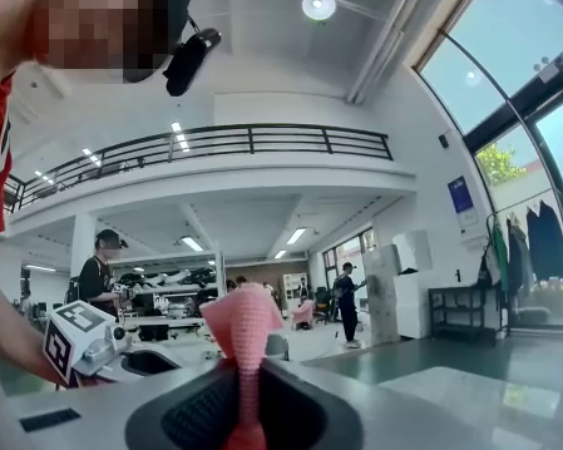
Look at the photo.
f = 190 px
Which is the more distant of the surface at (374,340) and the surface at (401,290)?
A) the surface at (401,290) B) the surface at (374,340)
B
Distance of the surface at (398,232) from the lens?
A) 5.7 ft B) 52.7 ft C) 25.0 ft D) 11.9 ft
D
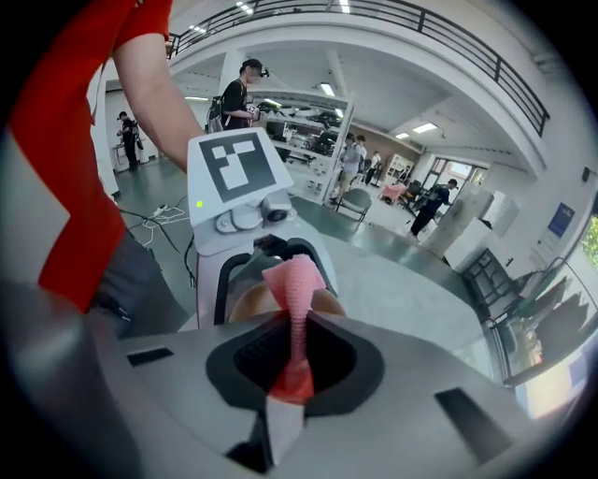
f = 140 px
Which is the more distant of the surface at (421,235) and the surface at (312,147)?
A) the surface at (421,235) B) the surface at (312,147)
A
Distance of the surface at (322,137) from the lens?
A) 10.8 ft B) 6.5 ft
B
